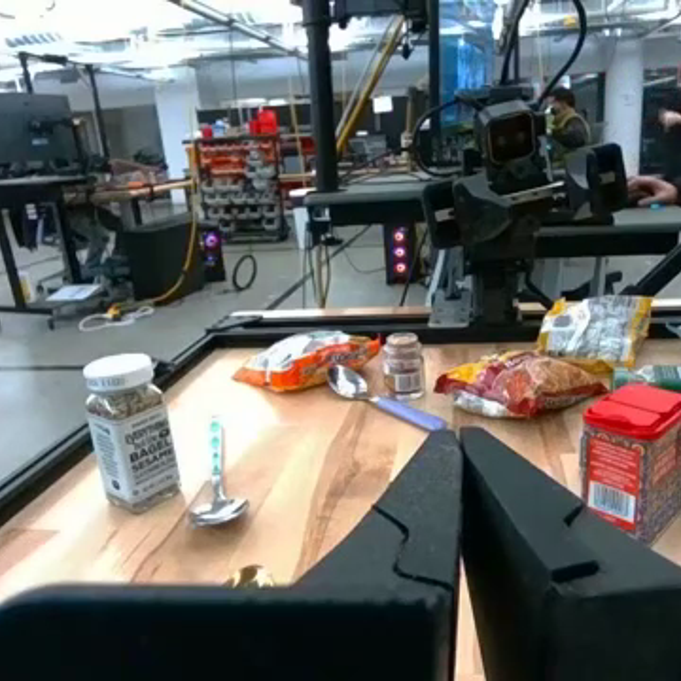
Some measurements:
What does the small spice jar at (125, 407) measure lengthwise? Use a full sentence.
At its longest, the small spice jar at (125, 407) measures roughly 114 mm.
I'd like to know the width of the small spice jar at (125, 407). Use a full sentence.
For the small spice jar at (125, 407), the width is 54 mm.
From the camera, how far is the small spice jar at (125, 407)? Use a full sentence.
Seen from the camera, the small spice jar at (125, 407) lies at a depth of 428 mm.
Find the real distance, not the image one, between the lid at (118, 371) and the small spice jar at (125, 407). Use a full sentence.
The direct distance between the lid at (118, 371) and the small spice jar at (125, 407) works out to 26 mm.
